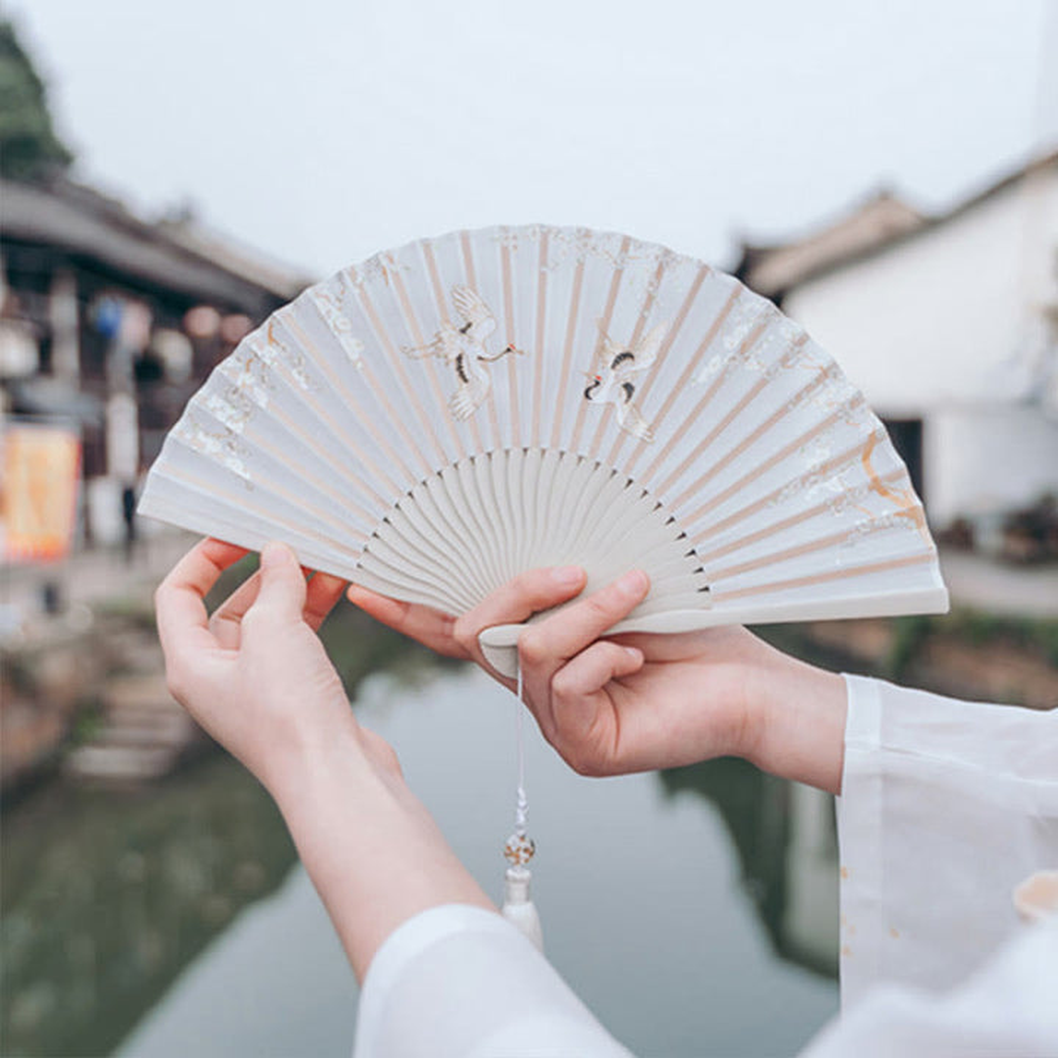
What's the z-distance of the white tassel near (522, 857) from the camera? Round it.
72 cm.

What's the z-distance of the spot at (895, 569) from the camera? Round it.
73 cm.

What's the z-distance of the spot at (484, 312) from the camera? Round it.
77 cm.

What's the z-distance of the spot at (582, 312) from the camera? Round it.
76 cm.

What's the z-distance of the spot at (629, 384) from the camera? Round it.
77 cm.

